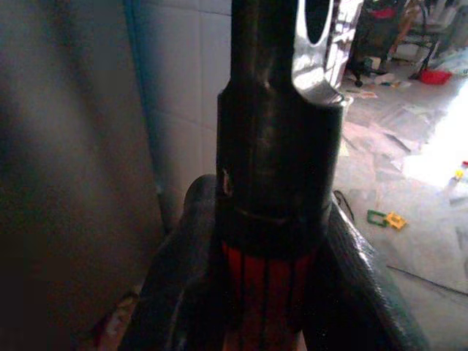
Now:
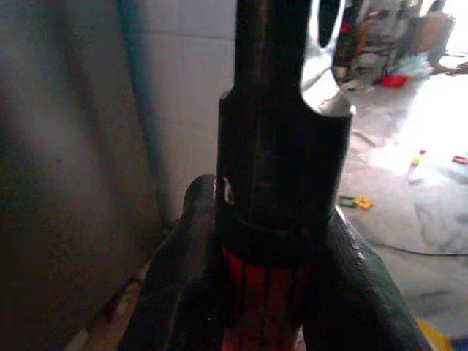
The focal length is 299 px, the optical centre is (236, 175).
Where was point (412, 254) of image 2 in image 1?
[453, 292]
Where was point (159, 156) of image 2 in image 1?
[164, 154]
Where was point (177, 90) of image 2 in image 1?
[190, 79]
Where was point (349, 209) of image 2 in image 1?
[378, 228]
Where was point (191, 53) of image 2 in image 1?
[210, 33]
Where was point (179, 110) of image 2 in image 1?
[191, 105]
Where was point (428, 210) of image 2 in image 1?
out of view
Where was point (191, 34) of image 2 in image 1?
[213, 7]
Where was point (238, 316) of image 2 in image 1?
on the gripper
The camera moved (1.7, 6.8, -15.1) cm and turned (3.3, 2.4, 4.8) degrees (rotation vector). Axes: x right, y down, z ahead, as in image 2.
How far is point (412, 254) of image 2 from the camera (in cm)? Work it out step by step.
In image 1: (453, 292)
Lens distortion: small
Corrected for the turn = (453, 292) rotated by (-3.3, -2.4, -4.8) degrees = (449, 290)
Shift in x = 449 - 412 = 37 px
Pixels from centre = 449 - 236 = 213 px
Depth = (focal length * move right - pixels from centre * move ahead) / shift = (299 * 1.7 - 213 * (-15.1)) / 37 = (508.3 - (-3216.3)) / 37 = 3724.6 / 37 = 100.7 cm
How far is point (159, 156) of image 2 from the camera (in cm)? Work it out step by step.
In image 1: (164, 154)
Lens distortion: small
Corrected for the turn = (164, 154) rotated by (-3.3, -2.4, -4.8) degrees = (150, 178)
Shift in y = 178 - 156 = 22 px
Pixels from centre = 178 - 175 = 3 px
Depth = (focal length * move down - pixels from centre * move ahead) / shift = (299 * 6.8 - 3 * (-15.1)) / 22 = (2033.2 - (-45.3)) / 22 = 2078.5 / 22 = 94.5 cm
